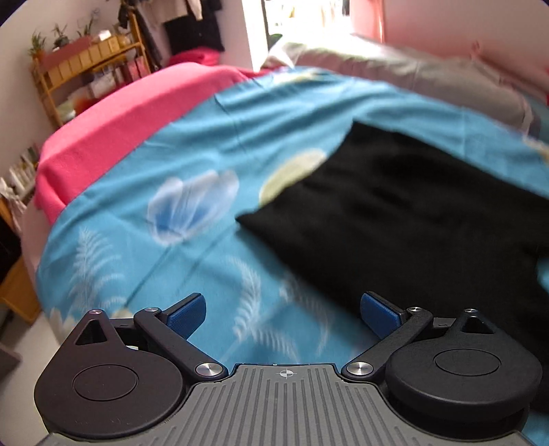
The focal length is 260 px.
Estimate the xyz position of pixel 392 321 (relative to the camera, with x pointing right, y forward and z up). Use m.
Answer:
(0.046, 0.097, -0.038)

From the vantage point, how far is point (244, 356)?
0.144 m

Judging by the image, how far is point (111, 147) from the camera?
30.4 centimetres

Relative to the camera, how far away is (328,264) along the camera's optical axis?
171 millimetres

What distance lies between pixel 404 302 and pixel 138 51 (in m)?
1.860

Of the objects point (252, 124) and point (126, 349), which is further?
point (252, 124)

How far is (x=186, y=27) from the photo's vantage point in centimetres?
134.1

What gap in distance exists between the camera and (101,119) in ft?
1.076

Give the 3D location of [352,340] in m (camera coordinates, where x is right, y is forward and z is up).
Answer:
(0.044, 0.148, -0.068)

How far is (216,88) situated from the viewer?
409mm

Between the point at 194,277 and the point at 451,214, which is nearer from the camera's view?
the point at 194,277

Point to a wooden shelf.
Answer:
(90,68)

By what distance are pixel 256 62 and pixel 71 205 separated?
71.81 inches

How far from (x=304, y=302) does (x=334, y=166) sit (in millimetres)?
163

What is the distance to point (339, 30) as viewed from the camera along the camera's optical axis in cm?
103.0

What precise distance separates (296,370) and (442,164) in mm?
308

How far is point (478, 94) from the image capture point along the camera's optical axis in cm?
58.7

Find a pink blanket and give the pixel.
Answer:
(113, 126)

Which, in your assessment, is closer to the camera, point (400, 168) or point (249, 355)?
point (249, 355)
